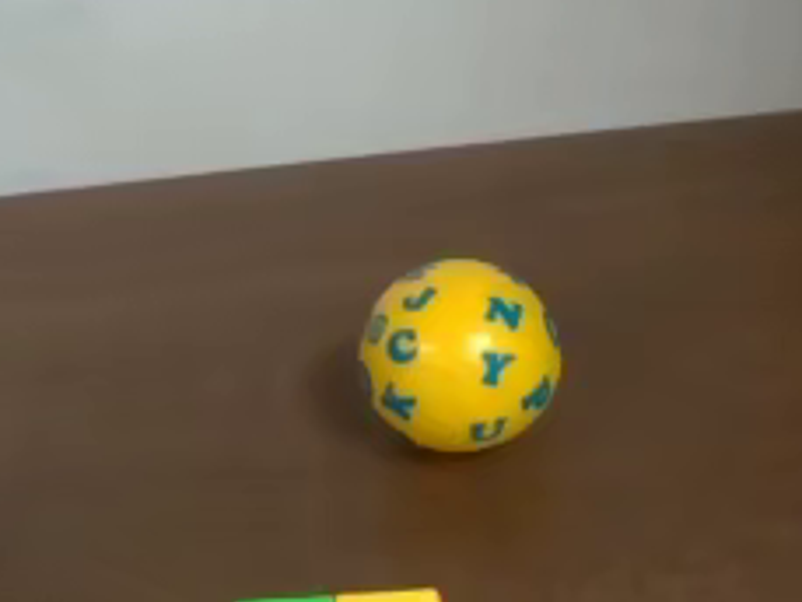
[request] For a two-finger grasp, how wide is the ball seen at (460, 337)?
[reply] 6.3 centimeters
